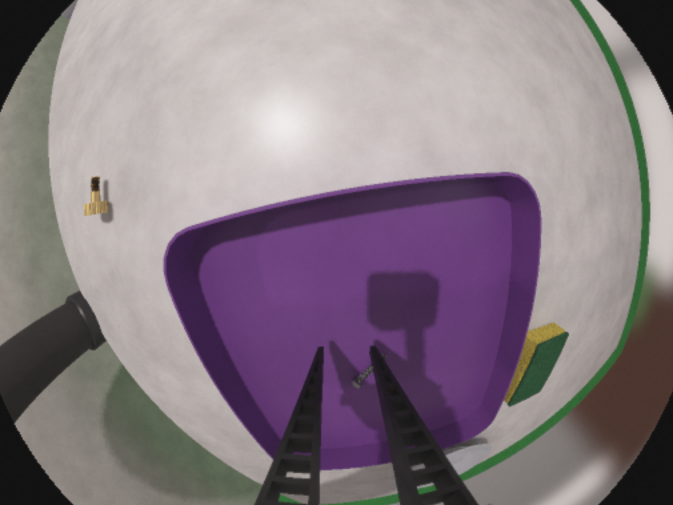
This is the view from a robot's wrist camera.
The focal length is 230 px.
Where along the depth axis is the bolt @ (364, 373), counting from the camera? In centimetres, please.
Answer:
17.2 cm
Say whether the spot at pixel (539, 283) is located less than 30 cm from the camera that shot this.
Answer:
yes
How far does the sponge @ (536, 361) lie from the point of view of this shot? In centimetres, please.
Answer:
15.5 cm
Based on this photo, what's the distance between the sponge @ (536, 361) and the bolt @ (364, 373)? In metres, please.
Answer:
0.193 m
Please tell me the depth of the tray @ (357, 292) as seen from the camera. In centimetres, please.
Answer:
16.1 cm
